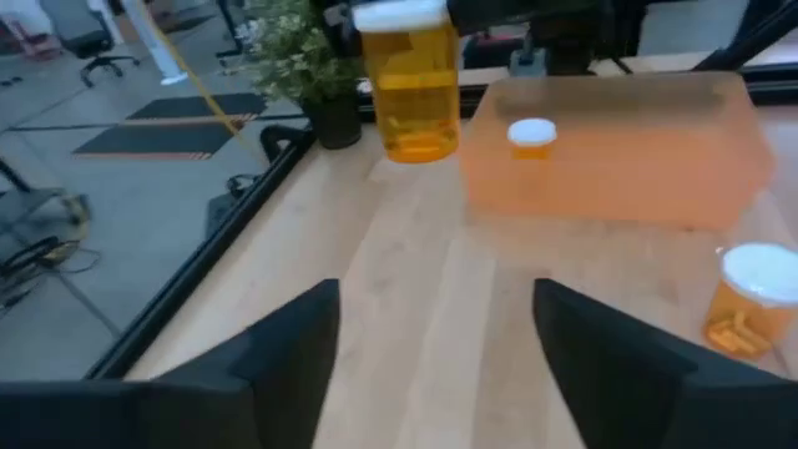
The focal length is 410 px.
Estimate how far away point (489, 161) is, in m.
0.375
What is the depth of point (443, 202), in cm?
44.7
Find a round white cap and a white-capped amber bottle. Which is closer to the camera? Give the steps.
Round white cap: pixel (533, 131), depth ≈ 39.6 cm
White-capped amber bottle: pixel (405, 29), depth ≈ 15.7 cm
Comparison: 15.7 < 39.6
Answer: white-capped amber bottle
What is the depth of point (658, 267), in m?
0.330
